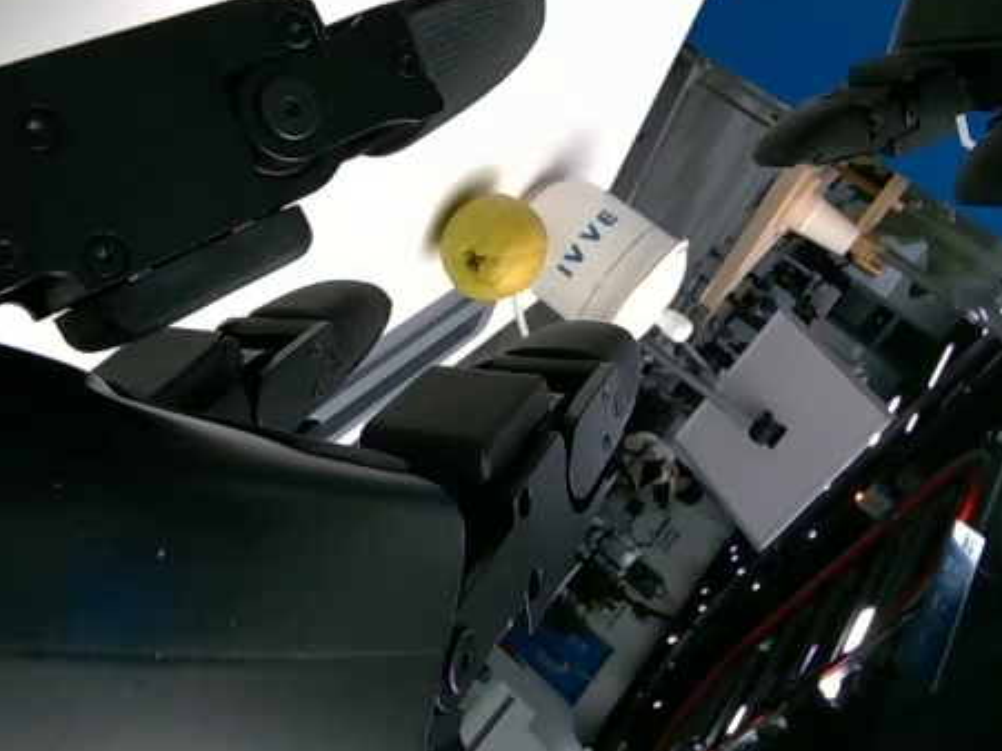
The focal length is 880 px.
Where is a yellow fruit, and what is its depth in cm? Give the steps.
Location: (494, 236)
Edge pixels: (443, 263), (544, 230)
Span in pixels = √((544 − 443)² + (263 − 230)²) = 106 px
True span ≈ 5.7 cm
Depth = focal length × true span / span in pixels = 880 × 5.7 / 106 = 47.3 cm
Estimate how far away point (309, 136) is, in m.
0.087
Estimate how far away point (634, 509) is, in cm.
503.6
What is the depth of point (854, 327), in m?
4.883
